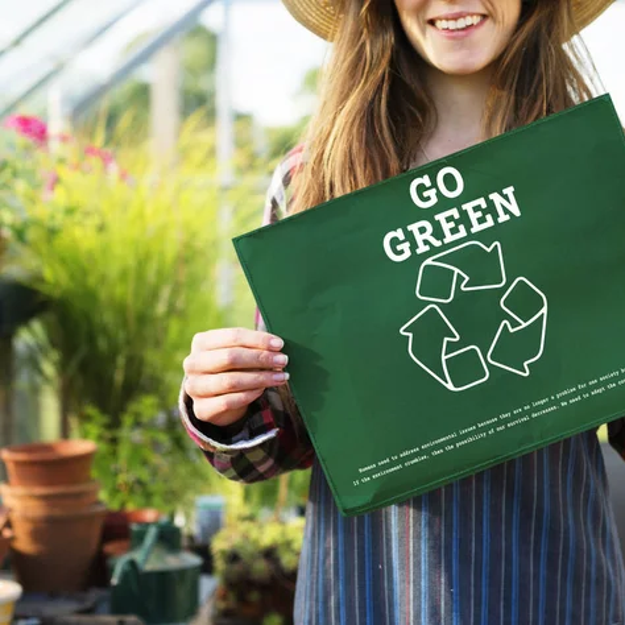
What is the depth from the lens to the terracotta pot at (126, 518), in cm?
291.8
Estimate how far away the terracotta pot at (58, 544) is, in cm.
254.5
